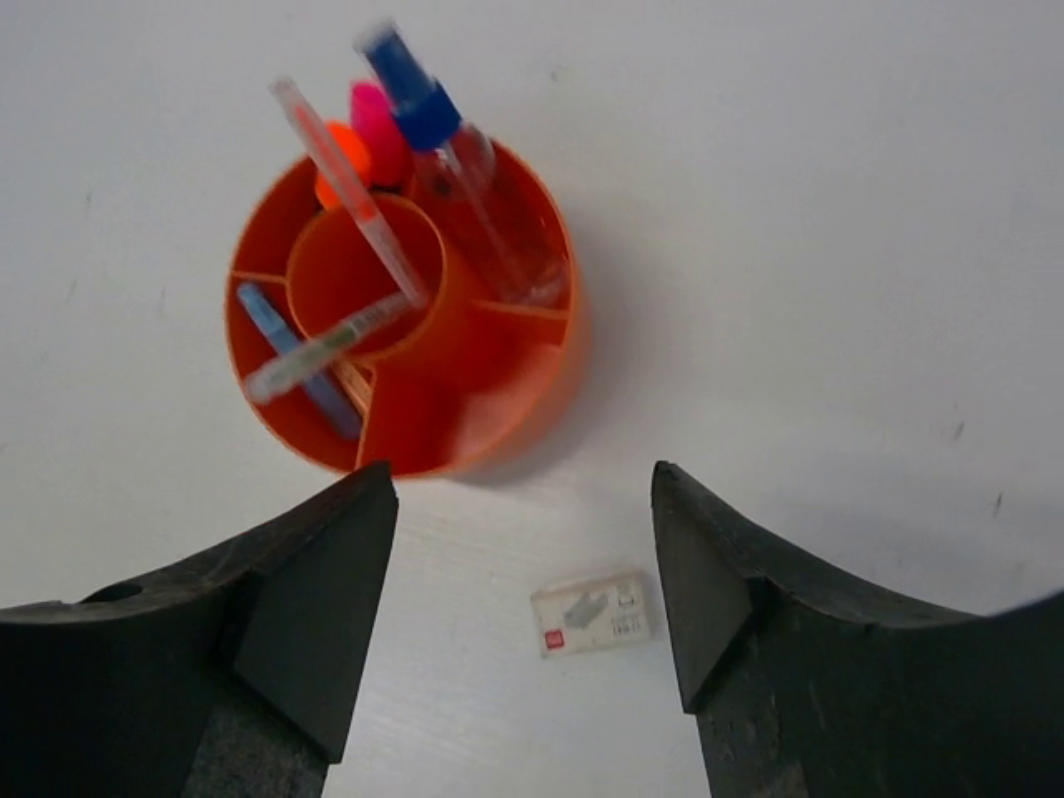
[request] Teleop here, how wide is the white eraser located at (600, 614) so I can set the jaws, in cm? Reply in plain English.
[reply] The estimated width of the white eraser located at (600, 614) is 3.1cm.
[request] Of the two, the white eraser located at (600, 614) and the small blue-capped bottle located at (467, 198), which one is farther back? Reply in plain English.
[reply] Of the white eraser located at (600, 614) and the small blue-capped bottle located at (467, 198), the one sitting further away is the white eraser.
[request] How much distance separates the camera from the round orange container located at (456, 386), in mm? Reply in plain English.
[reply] In this image, the depth of the round orange container located at (456, 386) is roughly 301mm.
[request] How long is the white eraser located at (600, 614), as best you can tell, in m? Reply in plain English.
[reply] The true length of the white eraser located at (600, 614), not its pixel size, is 0.051m.
